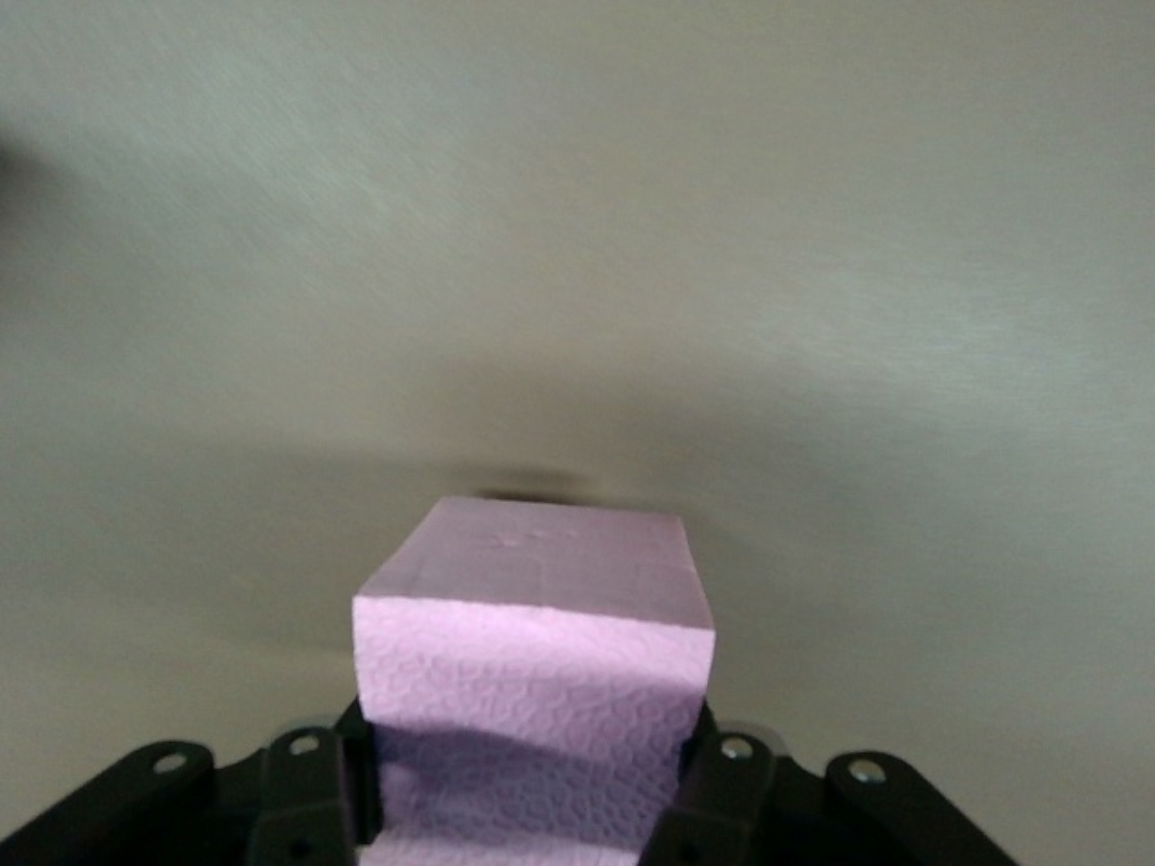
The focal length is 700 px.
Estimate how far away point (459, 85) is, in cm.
18.0
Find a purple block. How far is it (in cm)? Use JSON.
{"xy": [535, 639], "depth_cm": 11.4}
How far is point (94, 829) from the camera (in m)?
0.091
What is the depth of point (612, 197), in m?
0.189
